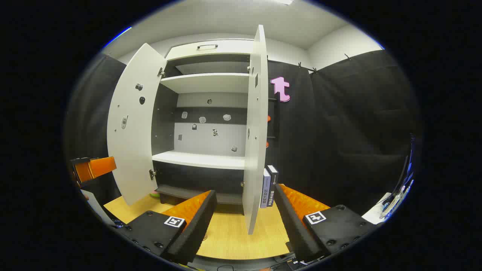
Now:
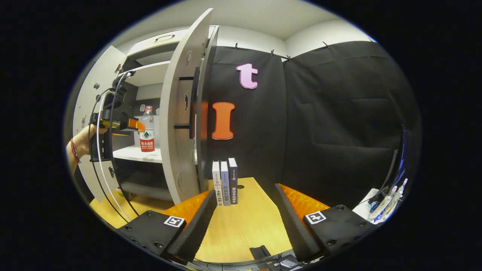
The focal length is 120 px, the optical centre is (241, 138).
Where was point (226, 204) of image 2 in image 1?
[263, 206]
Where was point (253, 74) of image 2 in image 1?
[285, 87]
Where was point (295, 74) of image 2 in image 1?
[321, 87]
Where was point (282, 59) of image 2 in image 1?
[309, 72]
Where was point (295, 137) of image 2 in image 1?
[323, 147]
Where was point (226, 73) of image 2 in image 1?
hidden
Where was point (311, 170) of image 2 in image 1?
[336, 176]
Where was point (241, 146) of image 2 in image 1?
[276, 155]
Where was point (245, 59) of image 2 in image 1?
[277, 72]
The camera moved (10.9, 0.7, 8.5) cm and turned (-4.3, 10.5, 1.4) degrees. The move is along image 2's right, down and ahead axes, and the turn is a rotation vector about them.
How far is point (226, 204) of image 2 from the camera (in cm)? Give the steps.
Same point in image 1: (263, 206)
Lens distortion: too large to triangulate
Depth ≈ 56.2 cm
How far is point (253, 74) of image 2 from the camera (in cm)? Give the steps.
Same point in image 1: (285, 87)
Lens distortion: too large to triangulate
Depth ≈ 84.1 cm
